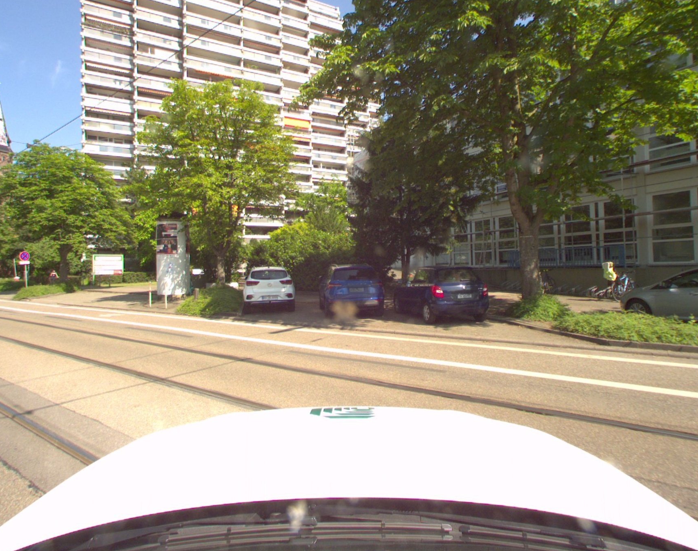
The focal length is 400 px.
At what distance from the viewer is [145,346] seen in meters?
7.70

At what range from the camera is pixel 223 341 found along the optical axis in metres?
8.33

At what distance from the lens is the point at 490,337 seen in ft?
27.3

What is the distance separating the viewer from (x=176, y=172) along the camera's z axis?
1823cm

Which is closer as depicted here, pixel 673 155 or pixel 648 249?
pixel 673 155

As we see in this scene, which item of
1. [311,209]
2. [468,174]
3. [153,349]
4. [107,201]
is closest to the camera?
[153,349]

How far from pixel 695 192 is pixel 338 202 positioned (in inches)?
1602

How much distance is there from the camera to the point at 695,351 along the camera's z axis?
22.0 ft

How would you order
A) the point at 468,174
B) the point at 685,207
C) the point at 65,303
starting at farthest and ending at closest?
the point at 65,303 > the point at 685,207 > the point at 468,174

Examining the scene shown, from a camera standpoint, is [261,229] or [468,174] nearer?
[468,174]

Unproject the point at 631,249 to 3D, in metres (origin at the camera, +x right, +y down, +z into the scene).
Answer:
(12.13, -1.12, 17.42)

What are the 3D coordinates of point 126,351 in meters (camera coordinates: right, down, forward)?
(-4.13, 1.38, 7.28)

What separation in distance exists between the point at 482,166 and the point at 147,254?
35.7 metres

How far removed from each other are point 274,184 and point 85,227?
18157mm

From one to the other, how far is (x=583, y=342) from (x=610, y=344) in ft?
1.36

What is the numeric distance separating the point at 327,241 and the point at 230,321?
467 inches

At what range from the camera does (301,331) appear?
31.0ft

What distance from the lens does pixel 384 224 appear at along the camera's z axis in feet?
53.3

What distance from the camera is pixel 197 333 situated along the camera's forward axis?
939cm

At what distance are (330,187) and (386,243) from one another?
3885 centimetres

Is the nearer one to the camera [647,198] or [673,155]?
[673,155]

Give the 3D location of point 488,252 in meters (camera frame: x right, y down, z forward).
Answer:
(8.75, -1.50, 25.33)

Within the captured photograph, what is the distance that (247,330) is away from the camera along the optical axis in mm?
9903
